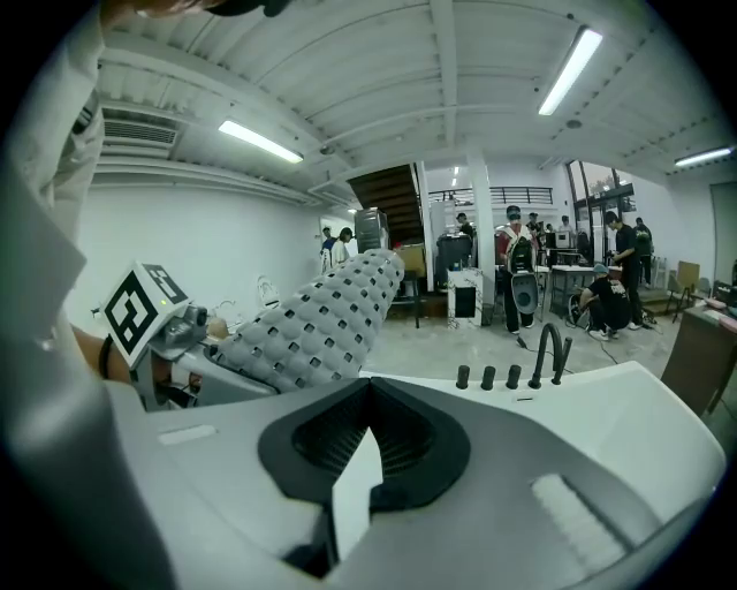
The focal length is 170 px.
### If you measured from the camera, how much farther would the spot at (306, 146) be than the mat near (323, 318) (m)?
1.83 metres

### Camera-to-spot at (476, 365) range (m)?
1.44 metres

### If I'm looking through this camera, how far away is the spot at (433, 326) (m)?
2.39 metres

### I'd like to know how much farther the spot at (483, 364) is than the spot at (316, 285) from where the camera is. Give it in m.
1.21 metres

### Okay, the spot at (396, 176) versus the spot at (403, 225): which one's closer to the camera?
the spot at (396, 176)

### How much is the distance from the spot at (403, 225) to the mat near (323, 318) (m)?
4.35 metres

